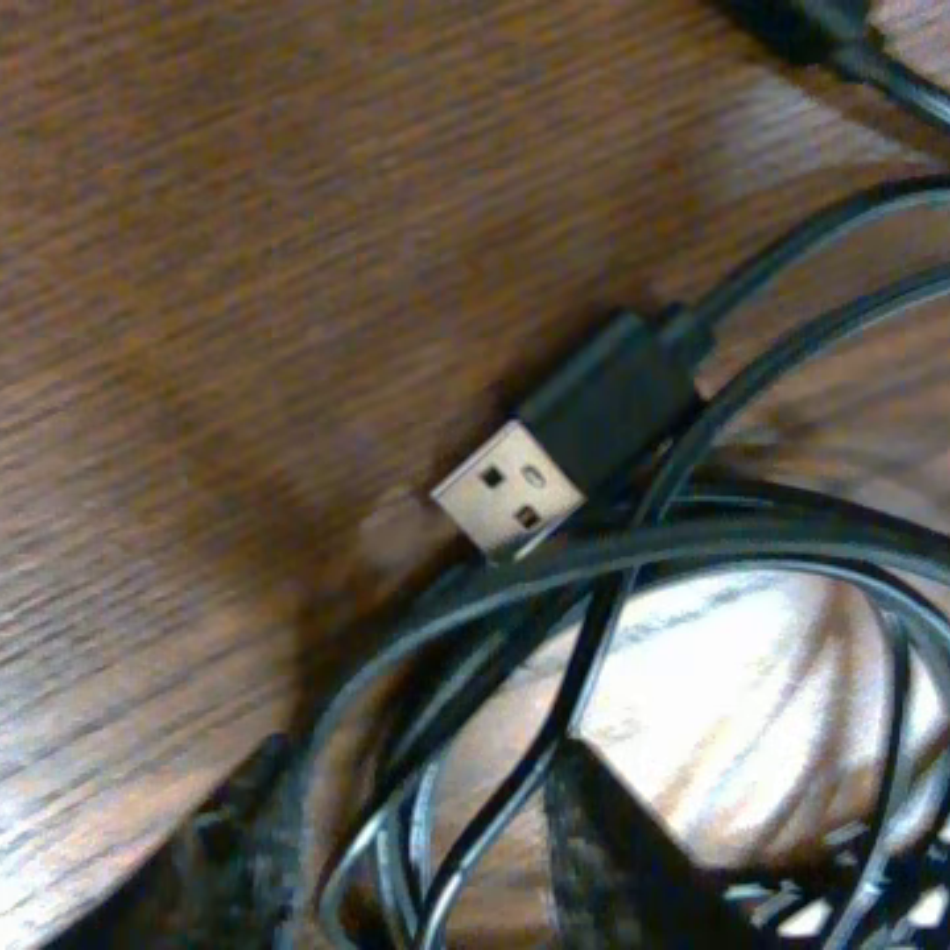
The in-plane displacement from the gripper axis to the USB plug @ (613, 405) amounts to 2.0 centimeters to the right and 3.7 centimeters up.
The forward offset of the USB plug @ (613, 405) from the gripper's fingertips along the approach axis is 2.0 centimeters.
